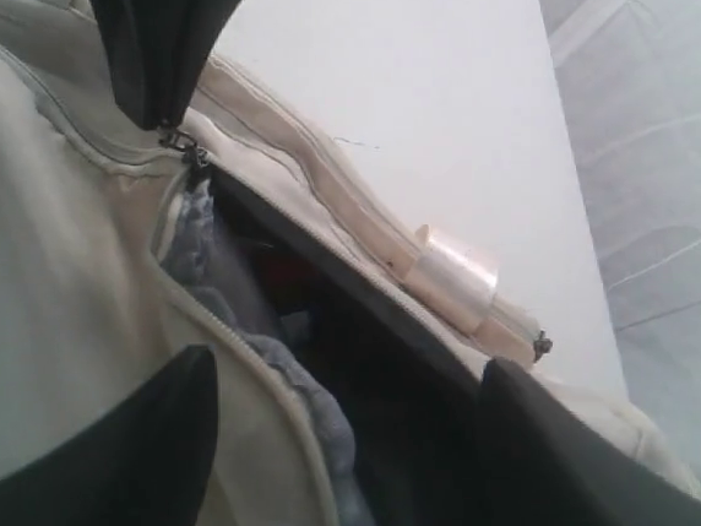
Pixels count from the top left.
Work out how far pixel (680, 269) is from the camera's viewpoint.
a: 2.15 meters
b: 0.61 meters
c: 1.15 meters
b
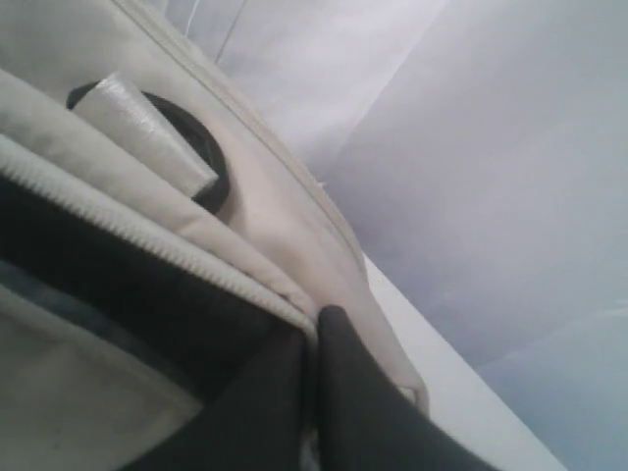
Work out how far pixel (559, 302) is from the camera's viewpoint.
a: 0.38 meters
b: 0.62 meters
a
